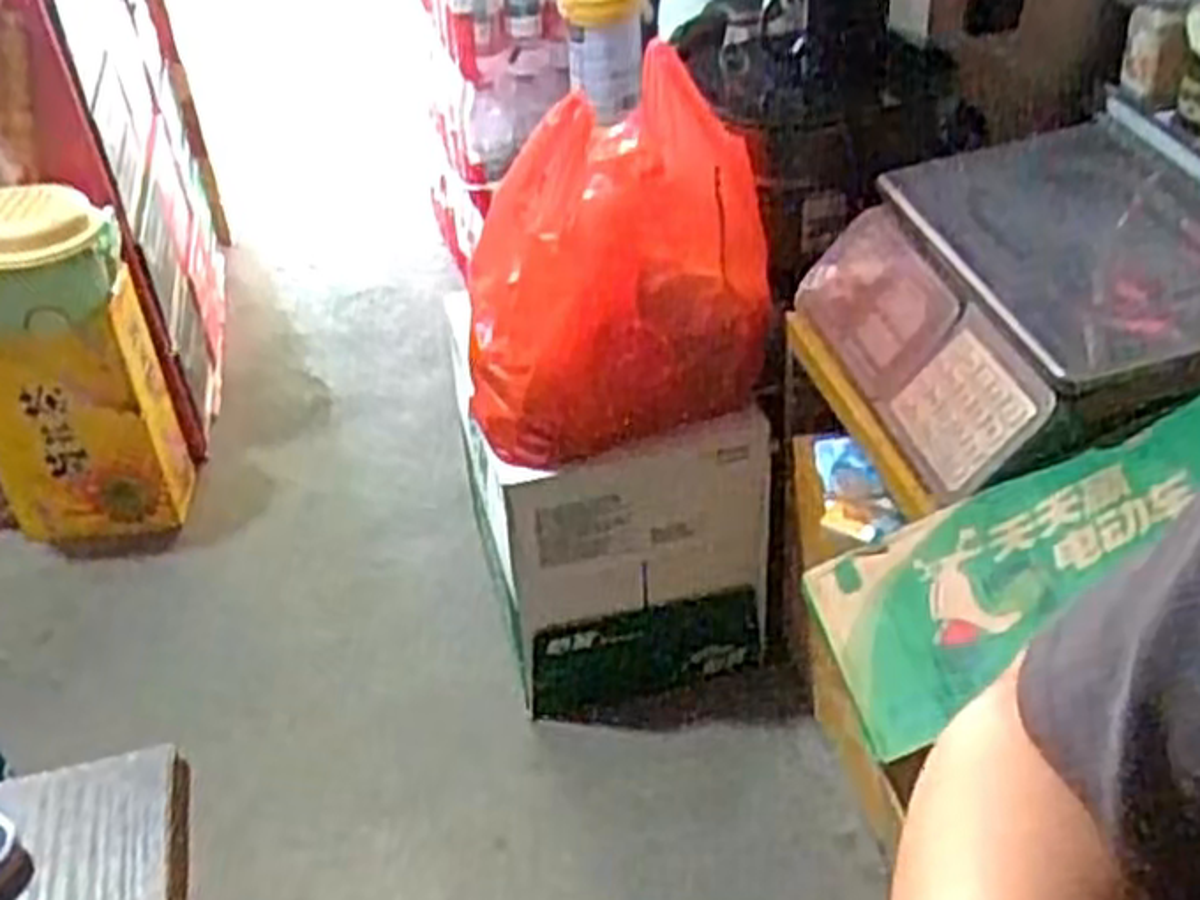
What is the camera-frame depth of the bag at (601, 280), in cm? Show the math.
Opposite edges: (650, 42), (650, 436)
Physical span across the line of sight ≈ 37.9 cm
Apparent span = 436 - 42 = 394 px
Focal length ≈ 1280 px
Depth = focal length · physical span / apparent span = 1280 · 37.9 / 394 = 123.1 cm
